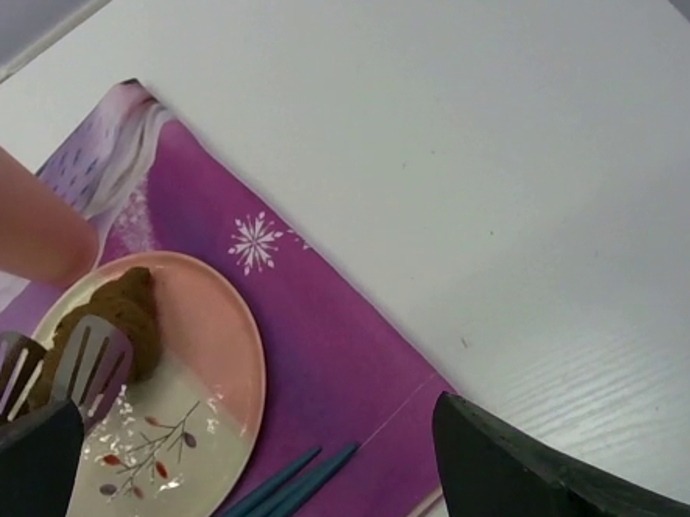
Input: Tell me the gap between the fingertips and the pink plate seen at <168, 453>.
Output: 258 mm.
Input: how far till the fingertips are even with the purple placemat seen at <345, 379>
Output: 129 mm.
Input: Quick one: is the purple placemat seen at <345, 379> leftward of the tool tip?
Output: No.
